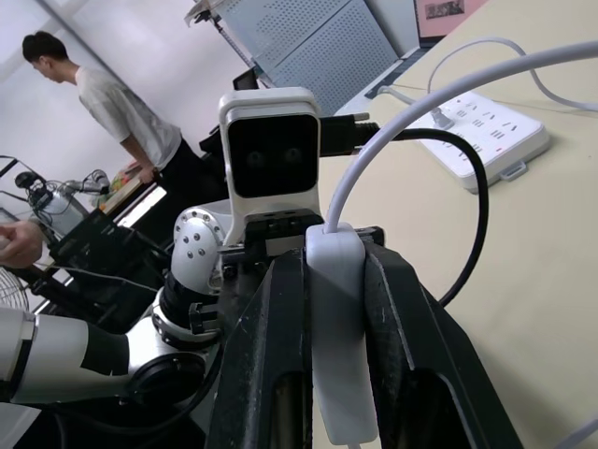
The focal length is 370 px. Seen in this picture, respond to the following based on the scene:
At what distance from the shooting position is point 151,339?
12.80 inches

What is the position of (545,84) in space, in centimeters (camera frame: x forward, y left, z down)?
(41.0, -28.2, -15.7)

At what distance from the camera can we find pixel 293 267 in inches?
3.14

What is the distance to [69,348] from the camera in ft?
0.932

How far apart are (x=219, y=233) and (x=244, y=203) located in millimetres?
113

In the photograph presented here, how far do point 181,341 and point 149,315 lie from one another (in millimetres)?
50

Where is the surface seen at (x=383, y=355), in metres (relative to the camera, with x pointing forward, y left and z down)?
(0.069, -0.017, 0.025)

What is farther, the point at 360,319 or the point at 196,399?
the point at 196,399

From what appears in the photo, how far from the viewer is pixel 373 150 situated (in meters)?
0.091

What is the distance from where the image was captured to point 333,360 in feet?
0.299

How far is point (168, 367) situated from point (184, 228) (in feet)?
0.394

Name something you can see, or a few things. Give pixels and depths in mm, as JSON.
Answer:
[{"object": "switch", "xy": [337, 328], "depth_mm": 88}]

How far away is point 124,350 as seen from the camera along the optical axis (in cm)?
32.2

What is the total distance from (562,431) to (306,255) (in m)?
0.208

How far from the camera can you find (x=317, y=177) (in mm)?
179

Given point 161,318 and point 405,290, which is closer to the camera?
point 405,290

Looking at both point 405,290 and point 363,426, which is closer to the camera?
point 405,290

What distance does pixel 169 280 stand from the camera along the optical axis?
0.309 m
